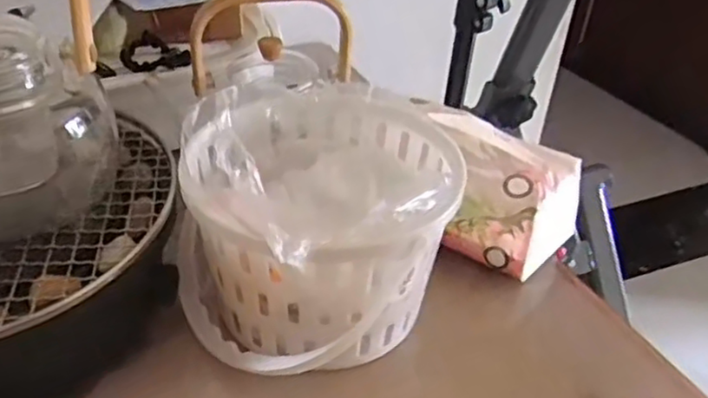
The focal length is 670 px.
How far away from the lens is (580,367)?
0.46 meters

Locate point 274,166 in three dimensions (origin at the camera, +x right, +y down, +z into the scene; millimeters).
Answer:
(-61, -23, 503)

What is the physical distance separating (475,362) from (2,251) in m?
0.31

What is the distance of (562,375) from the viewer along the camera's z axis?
45.2 cm

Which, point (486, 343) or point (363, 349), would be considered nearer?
point (363, 349)

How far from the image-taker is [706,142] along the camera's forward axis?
2.17m

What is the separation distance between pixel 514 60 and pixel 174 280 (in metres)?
0.55

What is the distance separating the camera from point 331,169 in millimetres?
448

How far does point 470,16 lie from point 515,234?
0.706ft

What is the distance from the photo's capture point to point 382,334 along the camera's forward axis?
43.6cm

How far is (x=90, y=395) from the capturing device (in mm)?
407

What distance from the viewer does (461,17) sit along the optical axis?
2.041ft

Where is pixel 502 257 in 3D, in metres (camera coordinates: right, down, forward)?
(0.111, 0.046, 0.520)

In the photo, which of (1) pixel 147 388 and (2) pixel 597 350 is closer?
(1) pixel 147 388

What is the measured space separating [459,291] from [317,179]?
6.14 inches

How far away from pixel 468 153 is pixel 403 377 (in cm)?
17.8

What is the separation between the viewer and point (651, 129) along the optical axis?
218.9cm

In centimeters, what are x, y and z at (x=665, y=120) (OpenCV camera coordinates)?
(98.5, -23.9, 230.9)

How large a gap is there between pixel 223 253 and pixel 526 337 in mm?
229

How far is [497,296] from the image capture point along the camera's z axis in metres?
0.52
